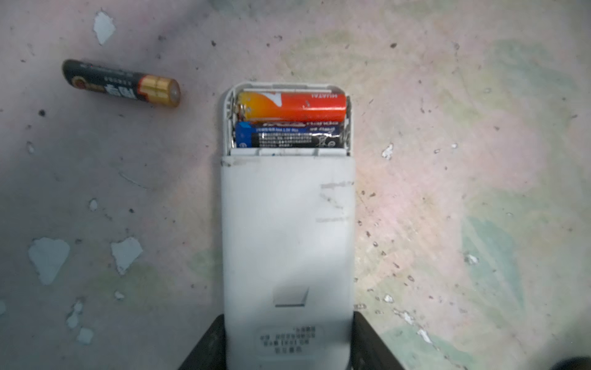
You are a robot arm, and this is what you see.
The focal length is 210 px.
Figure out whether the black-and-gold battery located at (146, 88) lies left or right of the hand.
I'm going with left.
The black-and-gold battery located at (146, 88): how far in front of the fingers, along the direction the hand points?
Roughly 0.034 meters ahead of the tips.
